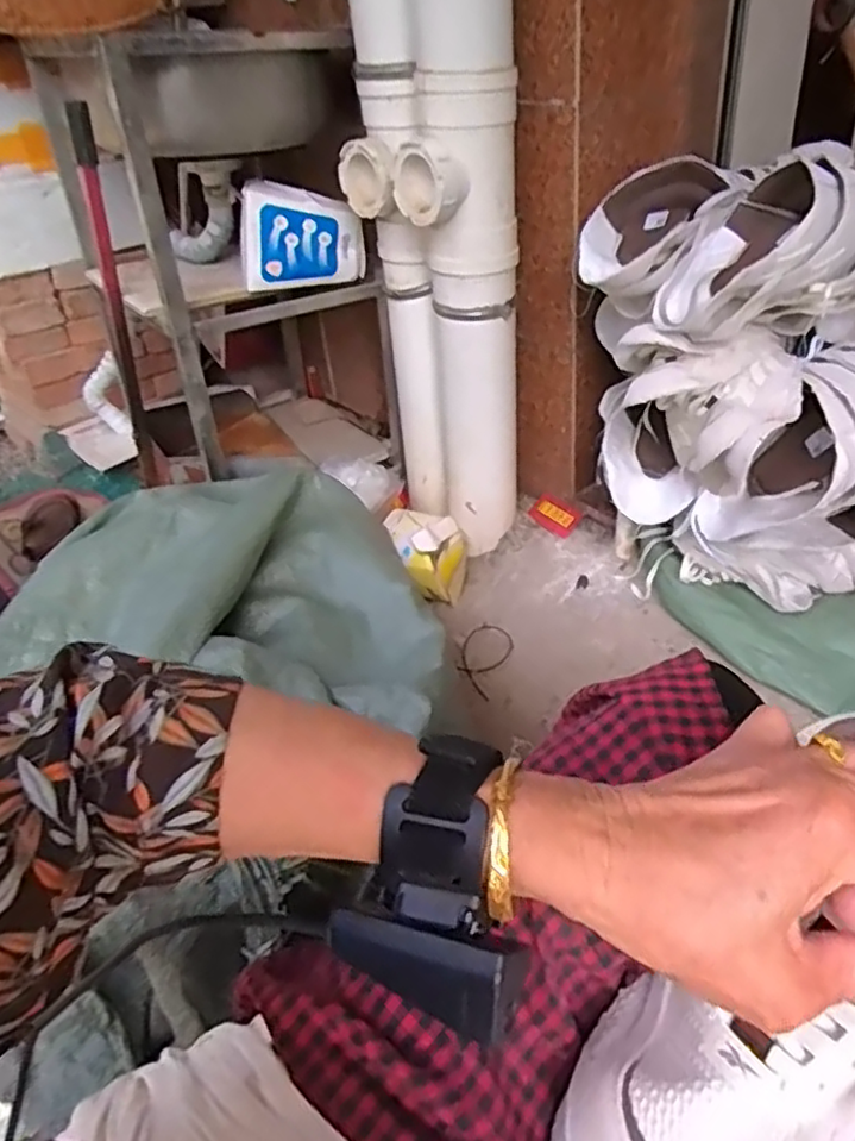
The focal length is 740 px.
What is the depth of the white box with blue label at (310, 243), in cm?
106.3
